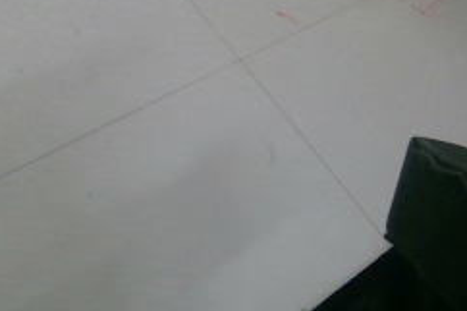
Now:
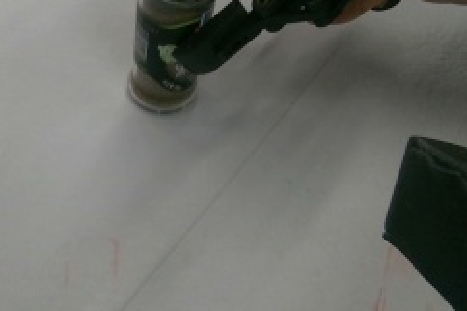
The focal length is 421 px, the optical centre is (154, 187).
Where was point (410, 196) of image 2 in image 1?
on the gripper
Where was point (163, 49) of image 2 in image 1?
out of view
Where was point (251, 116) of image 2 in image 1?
out of view
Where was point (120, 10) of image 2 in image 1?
out of view
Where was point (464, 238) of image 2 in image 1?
on the gripper
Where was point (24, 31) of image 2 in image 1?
out of view
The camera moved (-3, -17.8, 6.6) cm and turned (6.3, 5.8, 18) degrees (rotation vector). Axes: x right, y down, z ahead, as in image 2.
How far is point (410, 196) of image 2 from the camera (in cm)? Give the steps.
Match in image 1: it moves with the camera, so can't triangulate
Estimated depth ≈ 8.2 cm
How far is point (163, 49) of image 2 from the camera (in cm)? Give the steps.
Match in image 1: out of view, so can't triangulate
Estimated depth ≈ 20.4 cm
